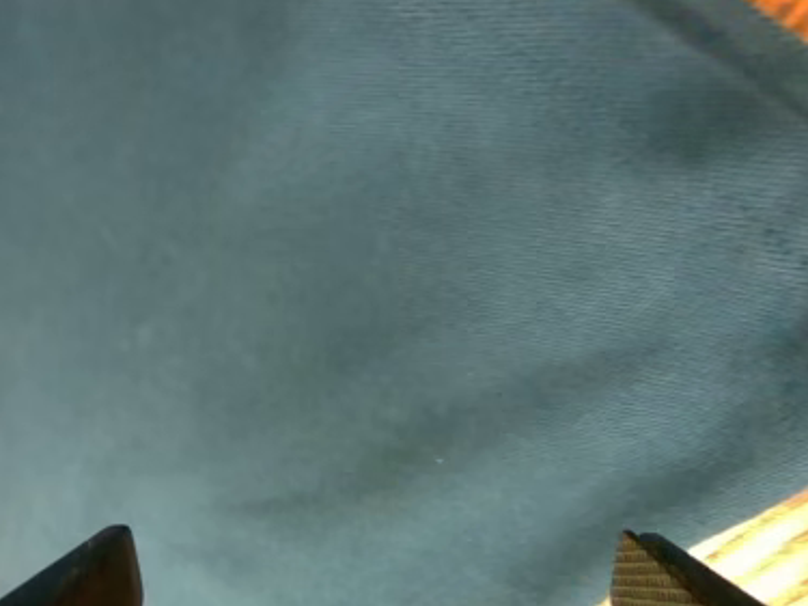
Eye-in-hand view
Question: Say whether I should move up or down, in my camera's view, to point at the blue fabric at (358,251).
Answer: Up.

Question: how far left or right do the fingers have to go to be in line with the blue fabric
(in cm)
Answer: 0.8 centimeters left.

Question: Along the gripper's forward direction, how far do the fingertips have left to the blue fabric (cm)?
Answer: 7.6 centimeters.

